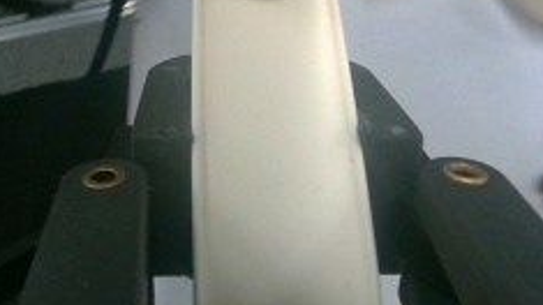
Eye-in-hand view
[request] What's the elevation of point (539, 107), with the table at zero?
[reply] around 0.0 centimeters
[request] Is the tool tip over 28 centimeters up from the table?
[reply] no
